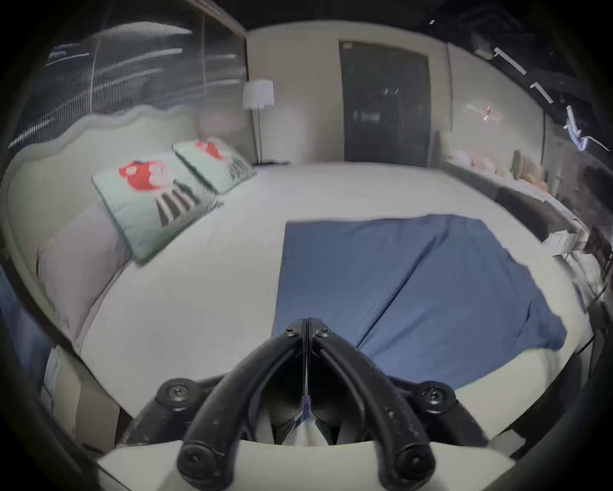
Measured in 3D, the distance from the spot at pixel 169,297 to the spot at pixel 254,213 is 36.7 centimetres.
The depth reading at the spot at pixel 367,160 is 256.9 centimetres.
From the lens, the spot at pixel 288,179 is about 90.8 centimetres away.
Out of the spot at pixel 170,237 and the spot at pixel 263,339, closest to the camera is the spot at pixel 263,339.
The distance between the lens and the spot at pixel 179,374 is 17.4 centimetres.
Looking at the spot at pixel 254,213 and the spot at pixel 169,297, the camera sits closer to the spot at pixel 169,297.
